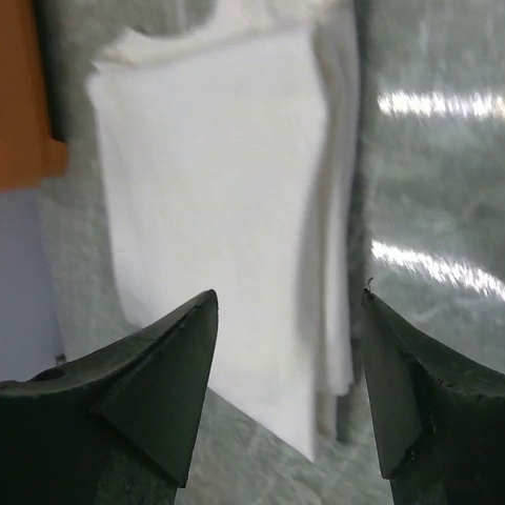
How far left/right must the TCP travel to sit in line with the cloth at pixel (226, 121) in meters? Answer: 0.036 meters left
I need the approach-axis distance from the fingertips to the cloth at pixel (226, 121). Measure in meters. Answer: about 0.112 meters
